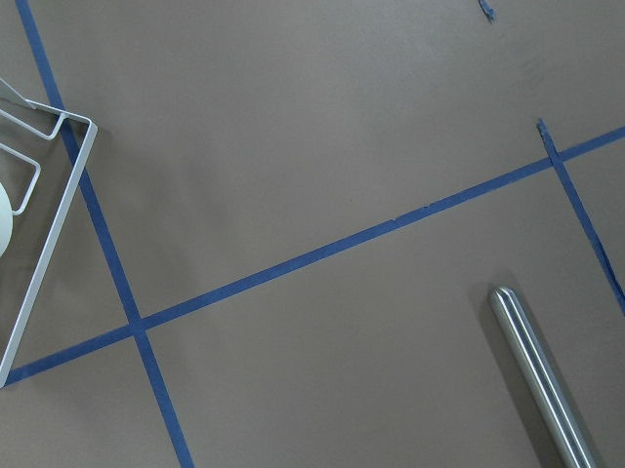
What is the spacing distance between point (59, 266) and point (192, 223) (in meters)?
0.112

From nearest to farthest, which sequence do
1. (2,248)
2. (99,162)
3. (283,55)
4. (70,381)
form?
1. (2,248)
2. (70,381)
3. (99,162)
4. (283,55)

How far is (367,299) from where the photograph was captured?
390 mm

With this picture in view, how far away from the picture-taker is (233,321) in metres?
0.377

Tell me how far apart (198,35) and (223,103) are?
6.8 centimetres

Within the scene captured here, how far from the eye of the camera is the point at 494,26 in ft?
1.436

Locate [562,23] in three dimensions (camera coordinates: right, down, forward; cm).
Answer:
(24.5, -21.0, 44.5)

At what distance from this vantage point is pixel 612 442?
392 millimetres

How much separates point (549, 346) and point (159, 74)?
41.8 cm

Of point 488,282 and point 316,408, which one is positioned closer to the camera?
point 316,408

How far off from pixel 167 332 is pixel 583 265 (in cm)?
37.1

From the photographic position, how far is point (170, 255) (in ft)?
1.246

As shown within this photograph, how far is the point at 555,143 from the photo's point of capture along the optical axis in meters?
0.426

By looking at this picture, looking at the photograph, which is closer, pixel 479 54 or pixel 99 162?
pixel 99 162

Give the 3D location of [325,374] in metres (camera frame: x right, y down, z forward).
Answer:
(0.011, 0.115, 0.378)

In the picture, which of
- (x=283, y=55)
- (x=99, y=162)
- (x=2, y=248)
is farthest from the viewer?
(x=283, y=55)

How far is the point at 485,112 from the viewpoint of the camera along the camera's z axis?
1.392ft

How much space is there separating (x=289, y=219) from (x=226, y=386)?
148 mm

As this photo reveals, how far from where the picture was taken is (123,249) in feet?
1.237

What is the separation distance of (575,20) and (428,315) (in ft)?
1.080

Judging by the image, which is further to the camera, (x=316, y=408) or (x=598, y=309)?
(x=598, y=309)

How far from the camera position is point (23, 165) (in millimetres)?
378

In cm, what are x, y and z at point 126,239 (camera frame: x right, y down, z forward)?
(-15.5, 0.2, 37.8)
